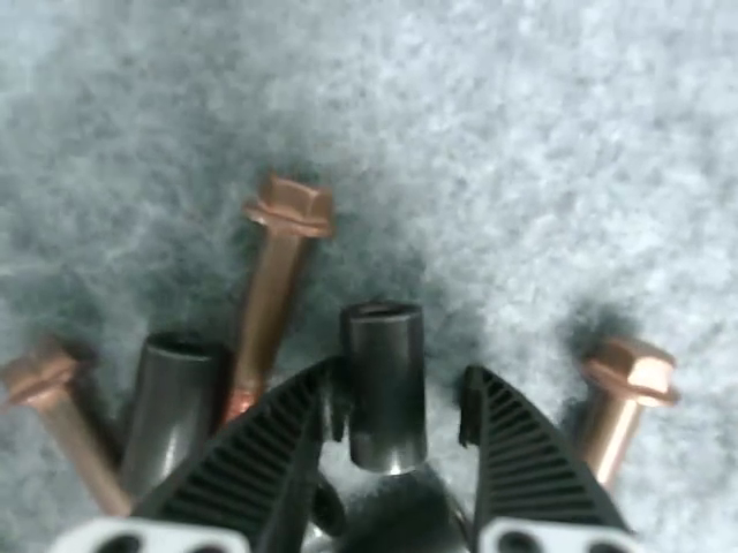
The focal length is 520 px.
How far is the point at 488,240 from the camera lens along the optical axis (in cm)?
11.1

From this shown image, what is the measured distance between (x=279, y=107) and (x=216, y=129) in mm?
14

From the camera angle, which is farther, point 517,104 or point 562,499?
point 517,104

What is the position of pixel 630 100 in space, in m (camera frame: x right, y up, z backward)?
(0.050, 0.036, -0.106)

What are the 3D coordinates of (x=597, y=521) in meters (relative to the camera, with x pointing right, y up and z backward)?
(0.032, -0.037, -0.078)

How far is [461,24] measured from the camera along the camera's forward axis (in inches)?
4.19

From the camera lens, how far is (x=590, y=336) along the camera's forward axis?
4.45 inches

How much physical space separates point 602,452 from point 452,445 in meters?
0.031

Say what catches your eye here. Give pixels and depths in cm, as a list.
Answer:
- sleeve [382,345]: 9.9 cm

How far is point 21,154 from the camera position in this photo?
115 mm

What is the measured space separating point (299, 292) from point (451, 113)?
0.165 feet

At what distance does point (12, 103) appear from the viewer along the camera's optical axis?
0.113m

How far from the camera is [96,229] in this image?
0.380ft

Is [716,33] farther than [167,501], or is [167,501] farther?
[716,33]

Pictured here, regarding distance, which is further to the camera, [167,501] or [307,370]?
[307,370]

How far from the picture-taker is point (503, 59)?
0.350ft

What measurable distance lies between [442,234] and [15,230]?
95 millimetres

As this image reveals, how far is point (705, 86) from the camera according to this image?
10.5cm
